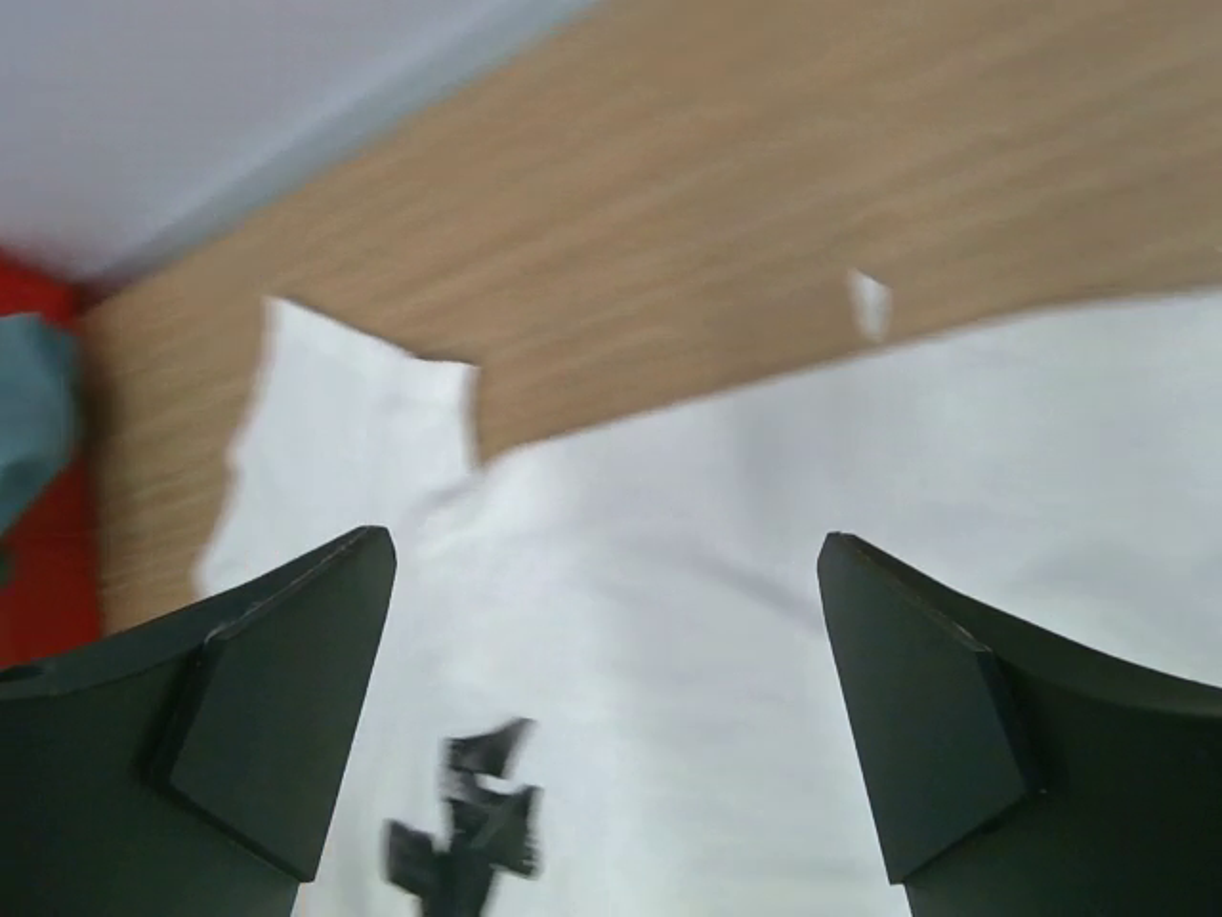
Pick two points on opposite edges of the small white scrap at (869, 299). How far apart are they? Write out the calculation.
Physical size: about 2.6 cm
Opposite edges: (869, 277), (869, 339)
Apparent size = 339 - 277 = 62 px
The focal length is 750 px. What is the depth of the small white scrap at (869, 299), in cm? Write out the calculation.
Depth = focal length * physical size / apparent size = 750 * 2.6 / 62 = 31.5 cm
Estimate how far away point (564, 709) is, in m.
0.373
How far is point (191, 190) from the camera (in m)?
0.511
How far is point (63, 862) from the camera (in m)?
0.066
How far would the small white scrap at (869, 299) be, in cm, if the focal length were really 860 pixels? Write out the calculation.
Depth = focal length * physical size / apparent size = 860 * 2.6 / 62 = 36.1 cm
